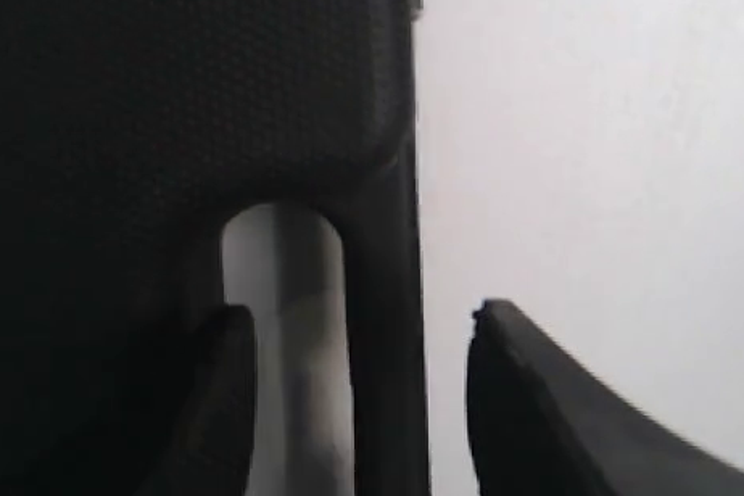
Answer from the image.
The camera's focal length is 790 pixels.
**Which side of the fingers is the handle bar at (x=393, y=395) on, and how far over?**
0.4cm right

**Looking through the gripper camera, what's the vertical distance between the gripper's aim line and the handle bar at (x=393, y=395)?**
0.5cm down

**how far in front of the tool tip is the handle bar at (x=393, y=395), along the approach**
Roughly 0.6cm

